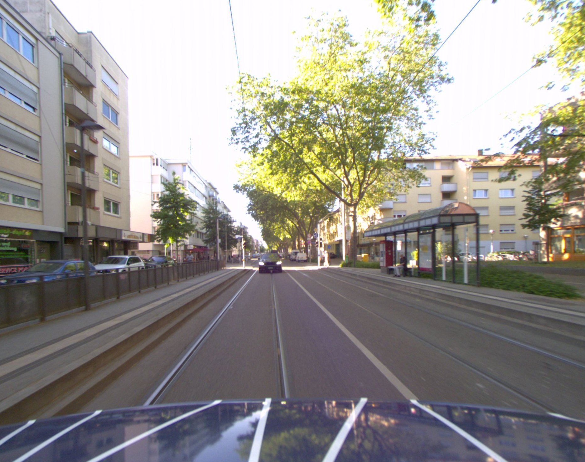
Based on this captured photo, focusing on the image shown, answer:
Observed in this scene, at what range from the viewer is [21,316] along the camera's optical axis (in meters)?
4.69

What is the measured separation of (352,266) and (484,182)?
109 feet

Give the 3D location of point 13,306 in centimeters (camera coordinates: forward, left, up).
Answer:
(457, 505, -135)

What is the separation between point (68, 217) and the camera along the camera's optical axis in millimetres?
18024

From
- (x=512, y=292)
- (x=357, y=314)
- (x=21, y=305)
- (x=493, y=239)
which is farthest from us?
(x=493, y=239)

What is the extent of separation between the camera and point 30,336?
4633mm

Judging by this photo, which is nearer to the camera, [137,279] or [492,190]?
[137,279]

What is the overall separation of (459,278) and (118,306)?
12.6 m

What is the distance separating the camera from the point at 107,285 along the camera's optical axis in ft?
24.6

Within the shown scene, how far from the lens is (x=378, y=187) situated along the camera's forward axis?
3304 centimetres

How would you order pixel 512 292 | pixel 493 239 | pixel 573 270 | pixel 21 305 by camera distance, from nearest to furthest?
1. pixel 21 305
2. pixel 512 292
3. pixel 573 270
4. pixel 493 239

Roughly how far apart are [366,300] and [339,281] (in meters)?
6.98

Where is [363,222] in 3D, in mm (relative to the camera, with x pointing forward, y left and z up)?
(58293, -13773, 1547)

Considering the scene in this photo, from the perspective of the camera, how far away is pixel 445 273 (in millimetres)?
12082

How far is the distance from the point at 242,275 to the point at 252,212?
1222 inches

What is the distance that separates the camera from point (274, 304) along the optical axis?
31.2 feet

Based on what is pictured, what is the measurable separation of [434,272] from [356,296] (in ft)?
13.9

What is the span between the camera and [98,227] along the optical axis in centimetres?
1835

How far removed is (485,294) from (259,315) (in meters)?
7.12

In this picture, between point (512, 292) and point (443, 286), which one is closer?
point (512, 292)

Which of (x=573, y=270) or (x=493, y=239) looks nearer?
(x=573, y=270)

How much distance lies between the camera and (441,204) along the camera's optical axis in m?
49.0

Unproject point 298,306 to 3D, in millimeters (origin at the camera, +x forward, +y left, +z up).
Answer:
(8727, -153, -2396)
